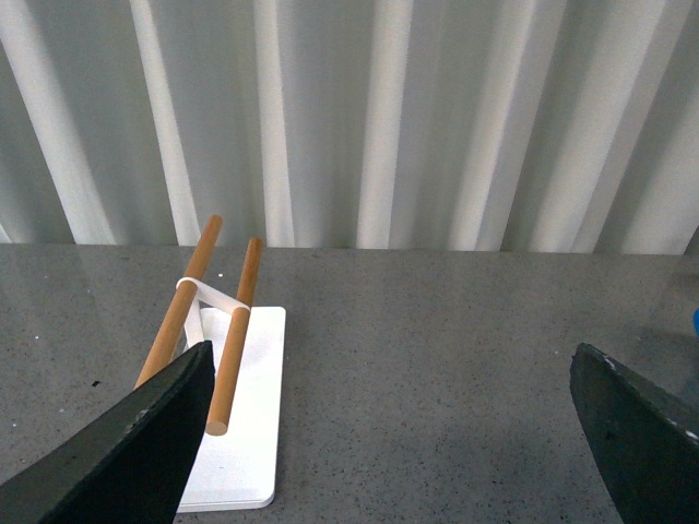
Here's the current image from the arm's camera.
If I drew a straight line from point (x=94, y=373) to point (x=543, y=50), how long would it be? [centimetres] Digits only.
65.4
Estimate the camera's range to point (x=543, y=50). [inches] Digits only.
21.8
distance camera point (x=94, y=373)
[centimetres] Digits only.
45.4
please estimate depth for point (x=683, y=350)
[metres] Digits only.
0.531
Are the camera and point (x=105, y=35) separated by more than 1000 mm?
no
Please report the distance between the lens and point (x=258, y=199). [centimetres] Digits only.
67.3
